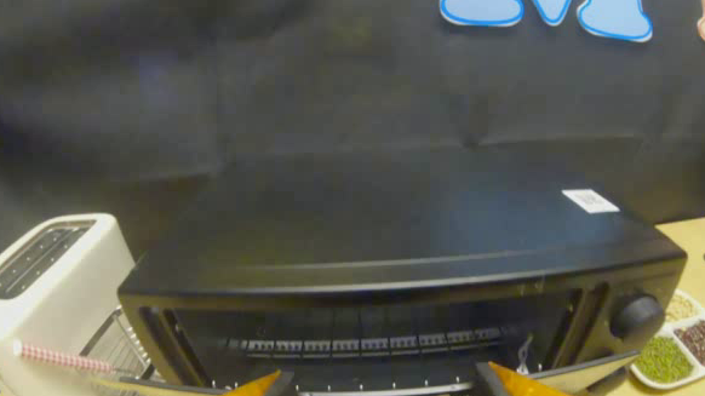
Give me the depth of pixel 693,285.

Depth: 36.9 cm.

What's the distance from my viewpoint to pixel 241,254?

About 21.1 cm.

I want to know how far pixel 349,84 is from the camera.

It's about 45.7 cm away.

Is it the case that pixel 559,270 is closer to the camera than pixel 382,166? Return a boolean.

true

